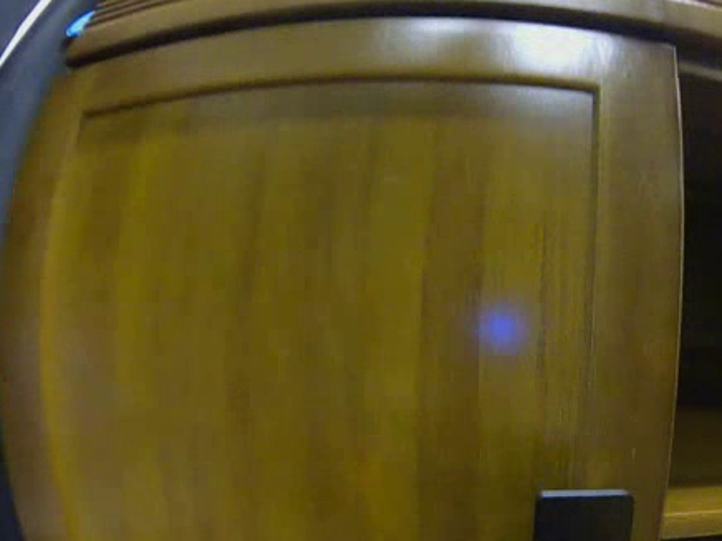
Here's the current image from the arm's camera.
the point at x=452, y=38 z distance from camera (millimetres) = 177
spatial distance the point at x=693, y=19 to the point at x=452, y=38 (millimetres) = 99
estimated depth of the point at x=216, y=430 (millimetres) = 173
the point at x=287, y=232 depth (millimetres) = 176
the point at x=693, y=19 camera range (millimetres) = 168
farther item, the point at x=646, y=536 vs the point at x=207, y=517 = point at x=207, y=517
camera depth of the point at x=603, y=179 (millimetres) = 162
